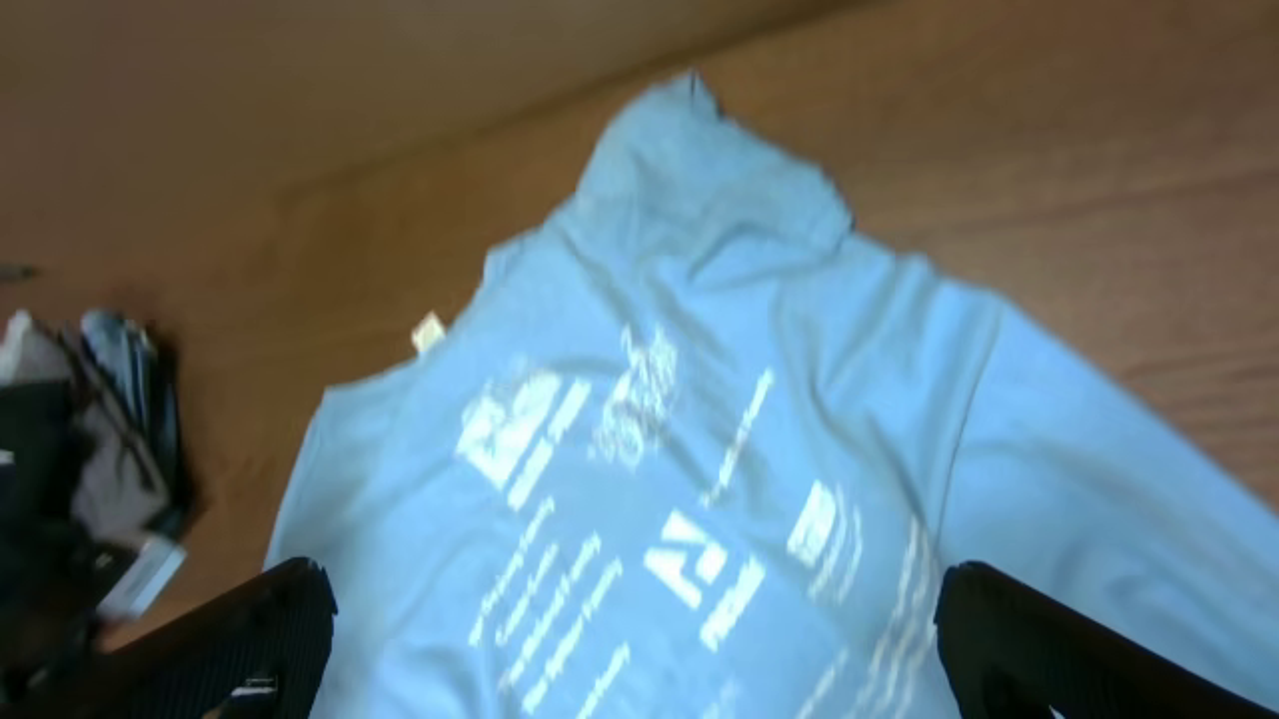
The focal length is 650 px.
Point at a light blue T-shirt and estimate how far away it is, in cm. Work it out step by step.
Position in the image: (636, 508)
Endpoints: (324, 398), (1132, 398)
Span in the image = 1132 - 324 = 808 px
Physical span ~ 54.3 cm
Distance = focal length * physical span / span in the image = 650 * 54.3 / 808 = 43.7 cm
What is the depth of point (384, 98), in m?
0.484
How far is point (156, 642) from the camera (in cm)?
6.6
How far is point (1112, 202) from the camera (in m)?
0.335
